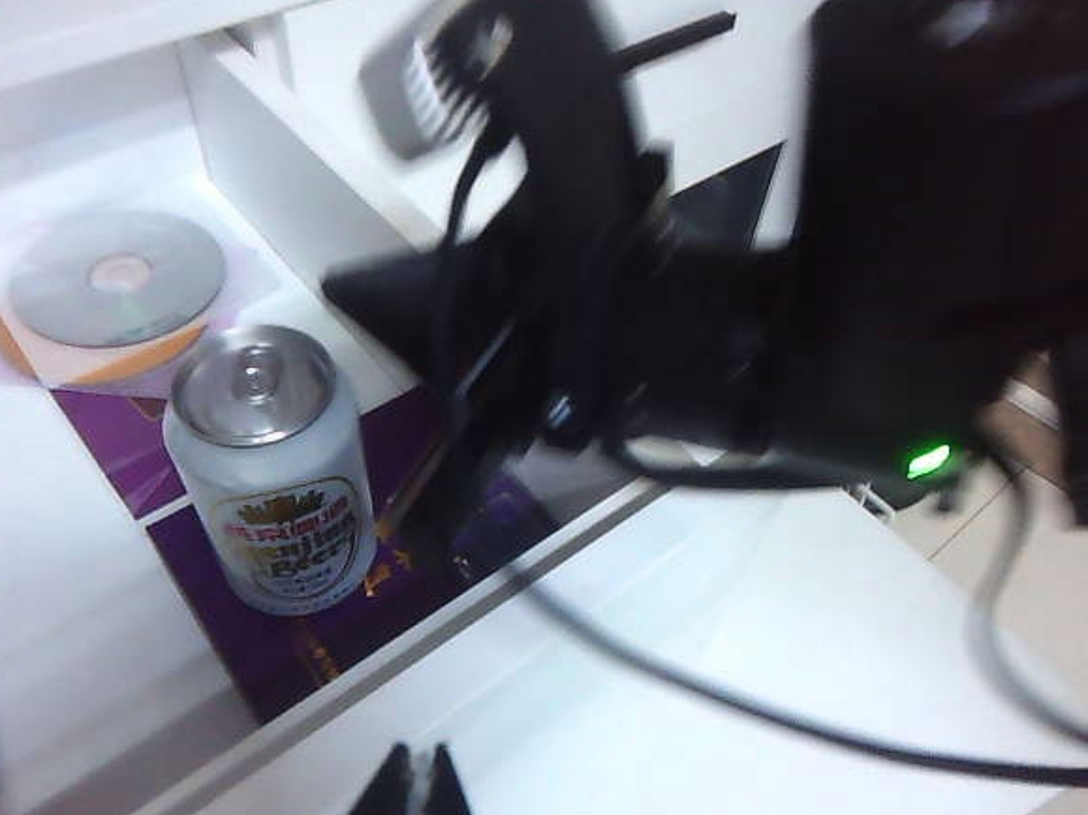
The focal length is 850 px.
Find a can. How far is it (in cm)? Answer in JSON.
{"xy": [264, 434], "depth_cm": 28.5}
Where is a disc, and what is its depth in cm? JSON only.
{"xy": [117, 278], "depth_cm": 50.6}
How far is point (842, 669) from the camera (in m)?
0.555
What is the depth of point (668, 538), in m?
0.312
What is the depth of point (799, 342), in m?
0.199
